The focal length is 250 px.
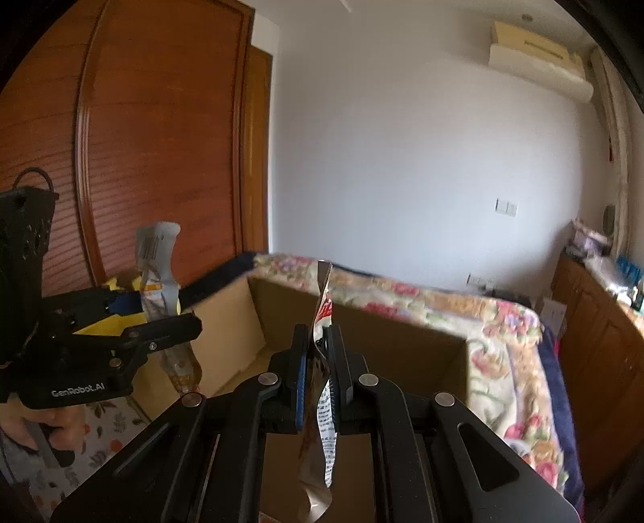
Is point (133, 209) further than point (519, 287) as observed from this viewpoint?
No

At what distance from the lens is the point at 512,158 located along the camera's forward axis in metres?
1.185

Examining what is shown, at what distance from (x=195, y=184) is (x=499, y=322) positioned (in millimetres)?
1376

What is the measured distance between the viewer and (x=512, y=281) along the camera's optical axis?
146.8cm

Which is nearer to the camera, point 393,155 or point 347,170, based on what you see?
point 393,155

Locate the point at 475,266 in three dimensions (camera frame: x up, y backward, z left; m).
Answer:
(0.004, -1.590, -1.206)

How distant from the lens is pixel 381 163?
1.650m

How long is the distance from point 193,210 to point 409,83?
1.632m

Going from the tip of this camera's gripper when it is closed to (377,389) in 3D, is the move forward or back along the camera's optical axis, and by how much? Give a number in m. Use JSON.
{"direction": "back", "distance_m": 0.056}

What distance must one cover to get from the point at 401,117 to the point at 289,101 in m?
0.935

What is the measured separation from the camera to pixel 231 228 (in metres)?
1.109

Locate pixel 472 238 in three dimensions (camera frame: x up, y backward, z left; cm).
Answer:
(20.6, -153.7, -114.1)

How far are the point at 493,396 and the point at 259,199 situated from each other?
2029 millimetres

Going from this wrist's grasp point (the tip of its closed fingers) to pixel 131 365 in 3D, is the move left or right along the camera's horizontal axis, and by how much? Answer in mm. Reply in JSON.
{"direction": "left", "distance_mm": 97}

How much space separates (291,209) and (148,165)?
60.54 inches

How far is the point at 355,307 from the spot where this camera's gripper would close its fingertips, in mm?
161

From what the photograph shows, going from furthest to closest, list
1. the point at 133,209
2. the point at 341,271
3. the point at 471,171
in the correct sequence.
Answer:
the point at 471,171, the point at 341,271, the point at 133,209

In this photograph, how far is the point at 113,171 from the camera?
53.1cm

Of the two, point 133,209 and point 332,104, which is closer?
point 133,209

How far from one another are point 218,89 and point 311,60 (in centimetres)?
125.2

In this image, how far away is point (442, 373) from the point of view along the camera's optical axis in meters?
0.252

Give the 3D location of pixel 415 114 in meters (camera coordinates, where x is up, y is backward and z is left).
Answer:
(1.069, -1.398, -0.700)

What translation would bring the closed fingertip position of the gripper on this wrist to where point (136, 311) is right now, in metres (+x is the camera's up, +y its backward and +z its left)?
(0.000, -0.033, 0.147)

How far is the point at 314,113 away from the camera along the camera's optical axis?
5.595 ft

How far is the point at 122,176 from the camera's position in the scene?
0.569 m

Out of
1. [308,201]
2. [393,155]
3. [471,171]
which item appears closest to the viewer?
[471,171]

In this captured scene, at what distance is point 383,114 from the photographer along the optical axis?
1494 mm
